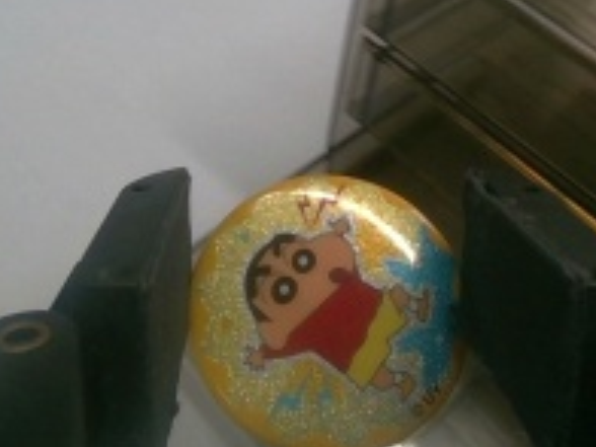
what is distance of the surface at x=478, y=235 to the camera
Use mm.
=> I'd say 86 millimetres.
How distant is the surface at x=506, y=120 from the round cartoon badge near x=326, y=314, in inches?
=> Around 3.4 inches.
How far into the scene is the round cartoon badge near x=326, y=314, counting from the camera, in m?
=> About 0.085 metres.
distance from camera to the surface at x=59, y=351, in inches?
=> Somewhere near 2.4 inches.
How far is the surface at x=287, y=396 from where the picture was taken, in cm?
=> Around 8.3 centimetres.
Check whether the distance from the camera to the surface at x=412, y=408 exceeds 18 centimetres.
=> Nope
